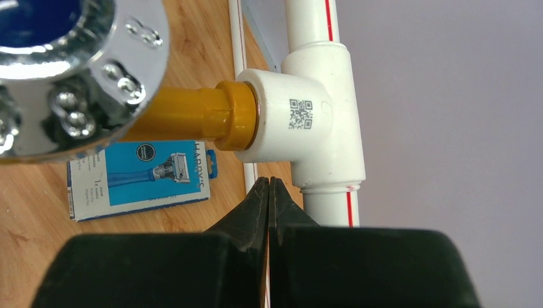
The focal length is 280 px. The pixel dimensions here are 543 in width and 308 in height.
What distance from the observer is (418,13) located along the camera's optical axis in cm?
39.9

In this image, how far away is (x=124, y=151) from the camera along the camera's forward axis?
15.55 inches

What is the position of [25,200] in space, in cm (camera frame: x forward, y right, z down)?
(34.8, -31.2, 6.1)

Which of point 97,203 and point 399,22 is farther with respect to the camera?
point 399,22

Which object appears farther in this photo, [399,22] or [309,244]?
[399,22]

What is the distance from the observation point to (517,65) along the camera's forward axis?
35.3cm

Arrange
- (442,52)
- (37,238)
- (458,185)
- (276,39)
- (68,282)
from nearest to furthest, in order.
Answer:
(68,282) → (37,238) → (442,52) → (458,185) → (276,39)

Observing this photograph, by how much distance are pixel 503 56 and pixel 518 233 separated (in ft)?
0.945

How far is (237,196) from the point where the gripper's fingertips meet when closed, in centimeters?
38.8

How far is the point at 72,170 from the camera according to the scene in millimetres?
355

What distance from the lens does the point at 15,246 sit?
33.8 centimetres

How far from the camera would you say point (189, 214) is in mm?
469

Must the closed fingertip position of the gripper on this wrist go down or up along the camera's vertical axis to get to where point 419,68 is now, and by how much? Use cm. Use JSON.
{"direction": "up", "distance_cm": 15.0}

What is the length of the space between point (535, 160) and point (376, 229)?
0.505 meters

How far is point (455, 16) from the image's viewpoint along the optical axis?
371 millimetres

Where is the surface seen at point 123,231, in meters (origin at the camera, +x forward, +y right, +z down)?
(0.408, -0.218, 0.118)

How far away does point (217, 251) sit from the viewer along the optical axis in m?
0.035

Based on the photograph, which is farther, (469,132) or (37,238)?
(469,132)

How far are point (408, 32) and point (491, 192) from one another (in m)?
0.292

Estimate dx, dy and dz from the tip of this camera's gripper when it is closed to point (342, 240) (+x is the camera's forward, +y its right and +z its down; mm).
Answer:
(-116, 15, -7)

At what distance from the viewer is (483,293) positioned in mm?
537

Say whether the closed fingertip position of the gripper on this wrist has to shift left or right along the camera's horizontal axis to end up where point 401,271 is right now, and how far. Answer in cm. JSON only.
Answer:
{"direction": "right", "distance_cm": 2.1}

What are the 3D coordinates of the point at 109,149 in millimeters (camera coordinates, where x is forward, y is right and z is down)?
(383, -223, -5)

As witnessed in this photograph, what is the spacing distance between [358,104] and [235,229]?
503mm

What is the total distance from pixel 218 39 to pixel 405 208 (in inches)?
20.36

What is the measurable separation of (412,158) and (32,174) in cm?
59.7

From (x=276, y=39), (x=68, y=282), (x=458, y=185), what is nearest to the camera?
(x=68, y=282)
